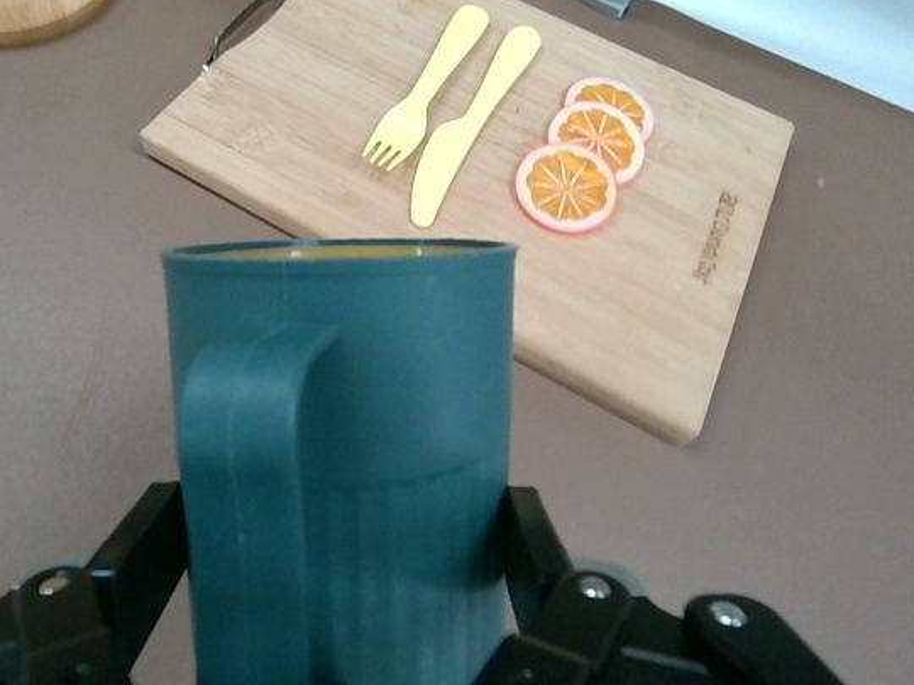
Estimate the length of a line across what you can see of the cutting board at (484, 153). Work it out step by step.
True size ~ 32.2 cm
Endpoints: (255, 33), (743, 289)
Size in pixels = sqrt((743 - 255)**2 + (289 - 33)**2) = 551 px
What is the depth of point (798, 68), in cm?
47.5
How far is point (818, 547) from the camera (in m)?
0.31
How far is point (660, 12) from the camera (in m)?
0.49
